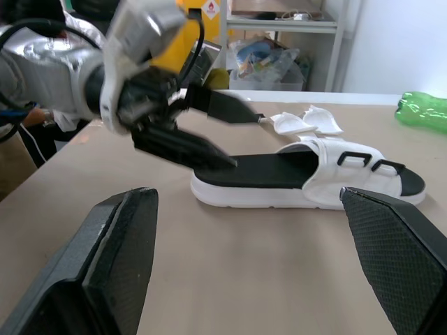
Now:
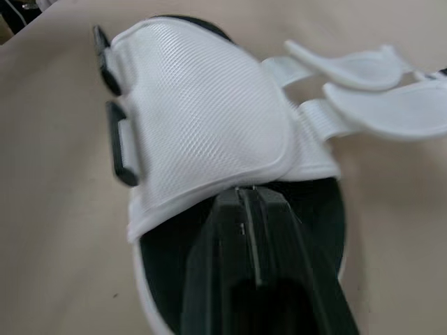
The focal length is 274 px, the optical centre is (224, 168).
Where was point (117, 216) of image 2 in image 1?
out of view
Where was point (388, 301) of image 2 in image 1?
out of view
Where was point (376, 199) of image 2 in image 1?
out of view
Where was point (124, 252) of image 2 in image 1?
out of view
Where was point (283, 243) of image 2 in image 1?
on the gripper
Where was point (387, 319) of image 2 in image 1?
out of view
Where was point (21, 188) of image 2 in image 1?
out of view
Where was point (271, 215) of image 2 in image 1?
on the gripper
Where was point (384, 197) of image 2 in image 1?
out of view
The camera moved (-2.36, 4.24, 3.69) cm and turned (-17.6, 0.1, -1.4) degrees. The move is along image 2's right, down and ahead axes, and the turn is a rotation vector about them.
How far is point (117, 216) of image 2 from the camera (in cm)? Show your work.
Match in image 1: out of view, so can't triangulate
Estimated depth ≈ 13.3 cm
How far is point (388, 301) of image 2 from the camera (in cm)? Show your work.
Match in image 1: out of view, so can't triangulate
Estimated depth ≈ 11.4 cm
